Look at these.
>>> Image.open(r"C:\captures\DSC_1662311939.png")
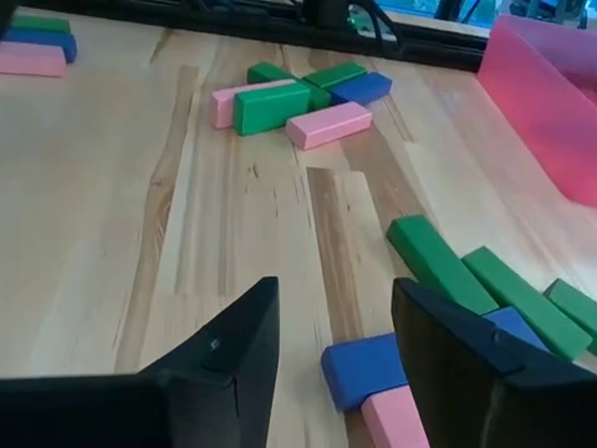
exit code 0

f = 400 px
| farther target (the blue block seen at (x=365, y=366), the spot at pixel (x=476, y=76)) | The spot at pixel (x=476, y=76) |
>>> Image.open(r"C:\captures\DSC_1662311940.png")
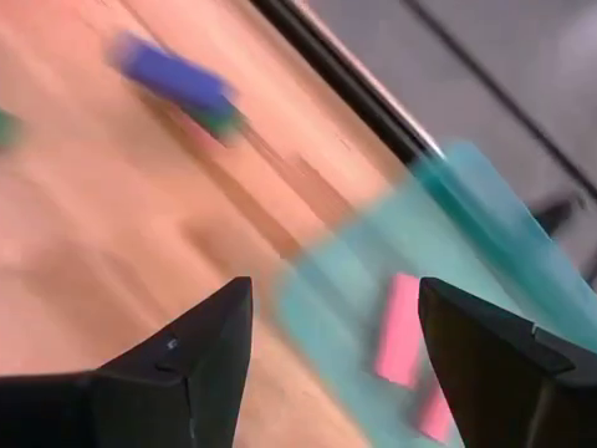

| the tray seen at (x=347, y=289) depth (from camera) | 31 cm |
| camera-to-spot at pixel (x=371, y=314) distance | 30 cm |
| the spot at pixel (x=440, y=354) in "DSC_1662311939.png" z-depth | 8 cm |
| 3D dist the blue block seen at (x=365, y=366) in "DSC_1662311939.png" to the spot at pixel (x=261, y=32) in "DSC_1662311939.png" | 38 cm |
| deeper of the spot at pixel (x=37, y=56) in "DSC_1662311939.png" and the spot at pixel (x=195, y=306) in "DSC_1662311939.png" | The spot at pixel (x=37, y=56) in "DSC_1662311939.png" |
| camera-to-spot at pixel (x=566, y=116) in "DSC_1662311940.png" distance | 169 cm |
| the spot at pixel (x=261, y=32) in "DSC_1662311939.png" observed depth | 44 cm |
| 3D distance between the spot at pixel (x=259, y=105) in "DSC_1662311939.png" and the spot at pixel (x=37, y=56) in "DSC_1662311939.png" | 18 cm |
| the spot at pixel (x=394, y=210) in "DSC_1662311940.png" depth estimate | 34 cm |
